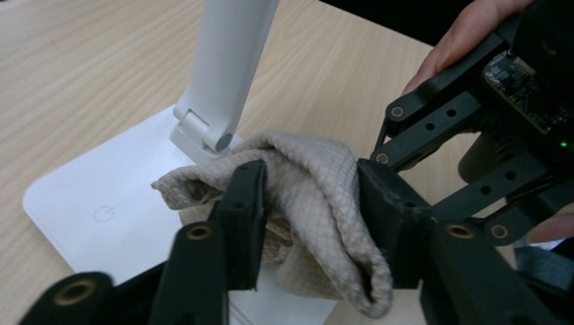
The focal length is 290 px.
Operator: Please report the distance between the lens and the spot at pixel (x=206, y=188).
1. 2 in
2. 3 in
3. 5 in
4. 7 in
Robot: 3
Operator: Where along the depth axis is the beige waffle-weave cloth at (x=312, y=197), counting from the camera?
1. 4 in
2. 2 in
3. 1 in
Robot: 1
Operator: What's the camera's distance to the spot at pixel (x=16, y=280)?
1. 22 in
2. 6 in
3. 11 in
4. 42 in
Robot: 2
Operator: Depth to the spot at pixel (x=550, y=199), please.
1. 4 in
2. 6 in
3. 9 in
Robot: 1
Operator: Hey, which is nearer the camera, the spot at pixel (x=91, y=167) or the spot at pixel (x=409, y=57)?
1. the spot at pixel (x=91, y=167)
2. the spot at pixel (x=409, y=57)
Robot: 1
Operator: Tell me the distance from the viewpoint to the spot at pixel (x=202, y=100).
1. 7 in
2. 11 in
Robot: 1
